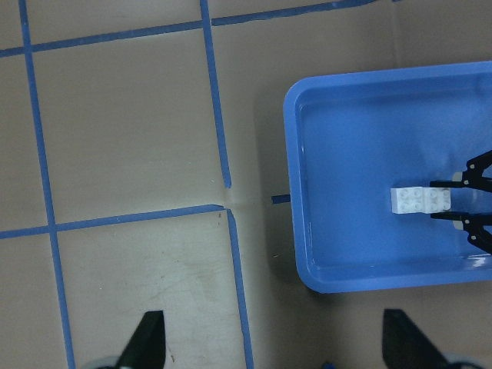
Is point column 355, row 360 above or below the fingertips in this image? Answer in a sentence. In the image, point column 355, row 360 is below the fingertips.
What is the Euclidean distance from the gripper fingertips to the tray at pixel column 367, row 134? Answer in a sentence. I'd put it at 0.355 m.
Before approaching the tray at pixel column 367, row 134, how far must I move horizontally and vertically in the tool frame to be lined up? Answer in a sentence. You'd move 0.143 m to the right and 0.092 m up.
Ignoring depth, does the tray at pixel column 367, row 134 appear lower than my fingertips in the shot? No.
